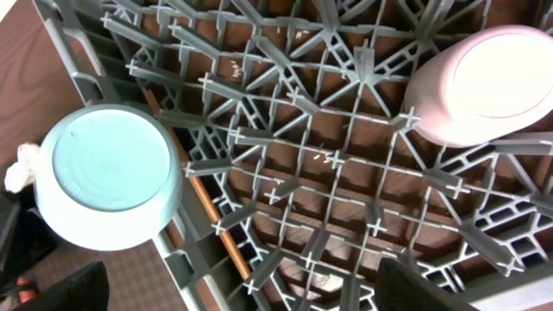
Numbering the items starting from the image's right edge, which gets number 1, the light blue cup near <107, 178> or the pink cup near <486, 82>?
the pink cup
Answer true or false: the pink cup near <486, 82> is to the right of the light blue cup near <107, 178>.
true
